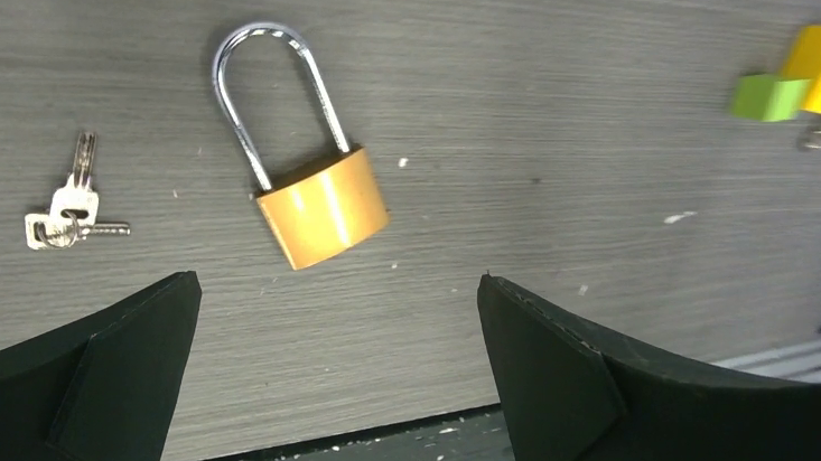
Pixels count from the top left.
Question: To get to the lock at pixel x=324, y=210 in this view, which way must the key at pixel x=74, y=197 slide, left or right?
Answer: Right.

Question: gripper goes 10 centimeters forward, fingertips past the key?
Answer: Yep.

